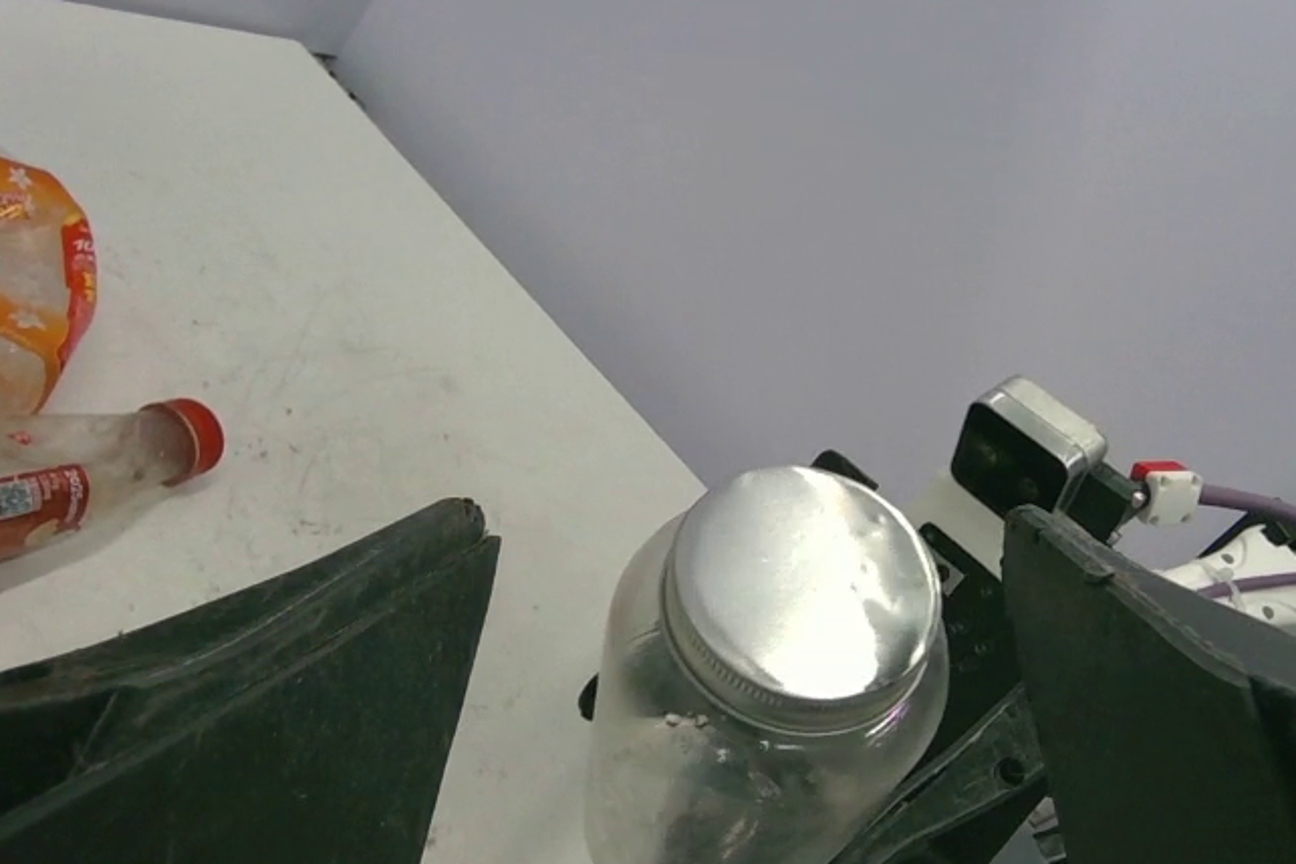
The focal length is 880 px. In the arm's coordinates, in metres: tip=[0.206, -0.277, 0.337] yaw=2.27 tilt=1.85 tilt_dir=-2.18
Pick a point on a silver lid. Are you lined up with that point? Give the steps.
Silver lid: at (803, 595)
Going straight down, the gripper lands at: (686, 568)
Error right in the image ≈ 0.020 m
Error up in the image ≈ 0.000 m
Image right, in the arm's axes = (cos(yaw), sin(yaw)) = (cos(2.27), sin(2.27)) = (-0.644, 0.765)
Image up, in the arm's axes = (-sin(yaw), cos(yaw)) = (-0.765, -0.644)
Move = error right × image right + error up × image up = 0.020 × (-0.644, 0.765) + 0.000 × (-0.765, -0.644) = (-0.013, 0.015) m
New position = tip + move = (0.206, -0.277) + (-0.013, 0.015) = (0.193, -0.262) m
Length of the move = √((-0.013)² + 0.015²) = 0.01985 m
Lined up (within 0.02 m)? 0.01985 < 0.02, so yes
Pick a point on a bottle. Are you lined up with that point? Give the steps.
Bottle: at (772, 669)
Going straight down, the gripper lands at: (686, 568)
Error right in the image ≈ 0.018 m
Error up in the image ≈ -0.014 m
Image right, in the arm's axes = (cos(yaw), sin(yaw)) = (cos(2.27), sin(2.27)) = (-0.644, 0.765)
Image up, in the arm's axes = (-sin(yaw), cos(yaw)) = (-0.765, -0.644)
Move = error right × image right + error up × image up = 0.018 × (-0.644, 0.765) + (-0.014) × (-0.765, -0.644) = (-0.001, 0.023) m
New position = tip + move = (0.206, -0.277) + (-0.001, 0.023) = (0.205, -0.254) m
Length of the move = √((-0.001)² + 0.023²) = 0.023 m
Lined up (within 0.02 m)? 0.023 ≥ 0.02, so no
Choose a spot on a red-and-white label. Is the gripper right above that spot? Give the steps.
Red-and-white label: at (7, 514)
Going straight down, the gripper lands at: (686, 568)
Error right in the image ≈ -0.142 m
Error up in the image ≈ 0.144 m
Image right, in the arm's axes = (cos(yaw), sin(yaw)) = (cos(2.27), sin(2.27)) = (-0.644, 0.765)
Image up, in the arm's axes = (-sin(yaw), cos(yaw)) = (-0.765, -0.644)
Move = error right × image right + error up × image up = -0.142 × (-0.644, 0.765) + 0.144 × (-0.765, -0.644) = (-0.019, -0.201) m
New position = tip + move = (0.206, -0.277) + (-0.019, -0.201) = (0.187, -0.478) m
Length of the move = √((-0.019)² + (-0.201)²) = 0.202 m
Lined up (within 0.02 m)? 0.202 ≥ 0.02, so no
